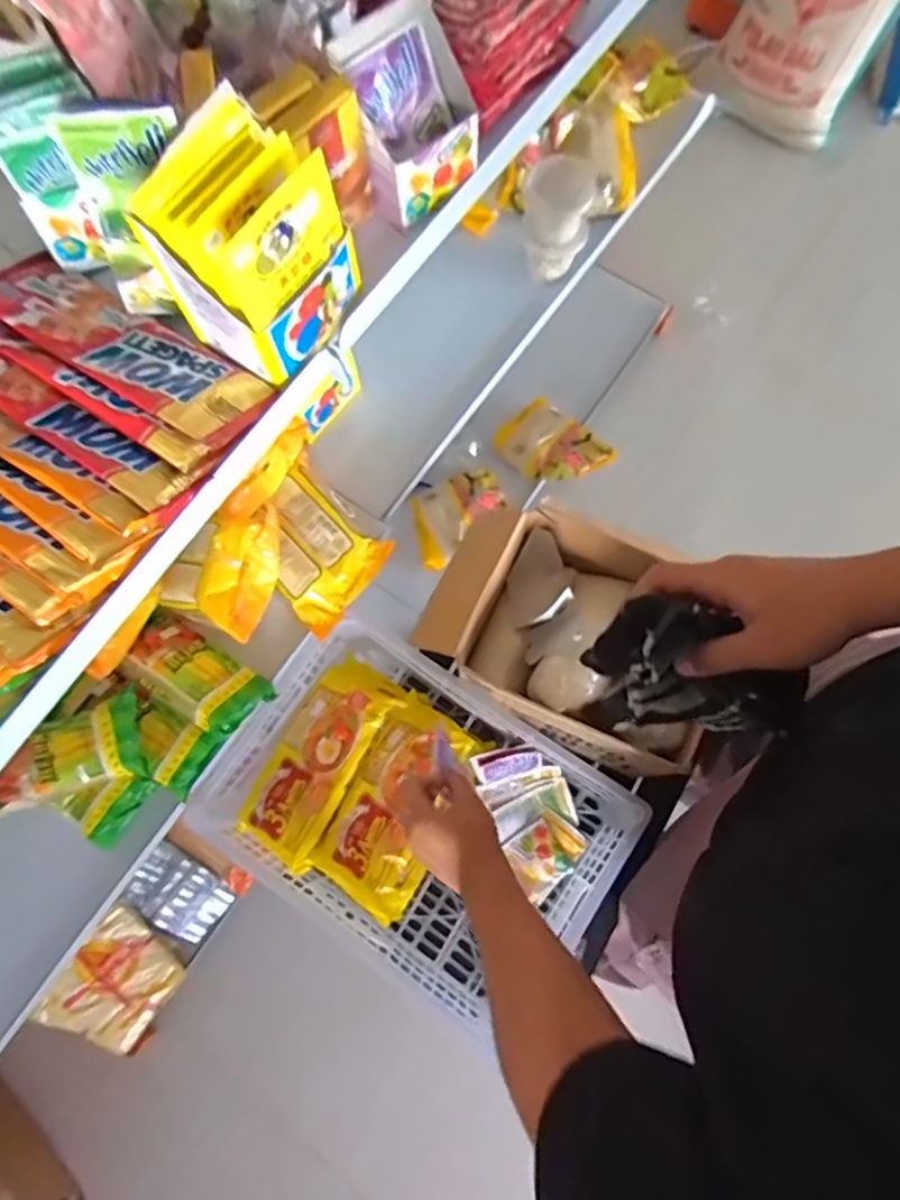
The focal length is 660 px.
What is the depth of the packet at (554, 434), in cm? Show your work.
Edge pixels: (514, 414), (594, 471)
Real span ≈ 19.0 cm
Span in pixels = √((594 - 514)² + (471 - 414)²) = 98 px
Depth = focal length × real span / span in pixels = 660 × 19.0 / 98 = 128.0 cm
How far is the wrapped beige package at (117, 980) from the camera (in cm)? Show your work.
Edge pixels: (132, 909), (49, 1028)
Real span ≈ 22.8 cm
Span in pixels = √((132 - 49)² + (1028 - 909)²) = 145 px
Depth = focal length × real span / span in pixels = 660 × 22.8 / 145 = 103.8 cm
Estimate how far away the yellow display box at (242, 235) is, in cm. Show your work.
Edge pixels: (153, 169), (344, 314)
Real span ≈ 16.6 cm
Span in pixels = √((344 - 153)² + (314 - 169)²) = 240 px
Depth = focal length × real span / span in pixels = 660 × 16.6 / 240 = 45.7 cm
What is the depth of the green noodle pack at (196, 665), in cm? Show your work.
Edge pixels: (137, 638), (247, 716)
Real span ≈ 15.5 cm
Span in pixels = √((247 - 137)² + (716 - 638)²) = 135 px
Depth = focal length × real span / span in pixels = 660 × 15.5 / 135 = 75.8 cm
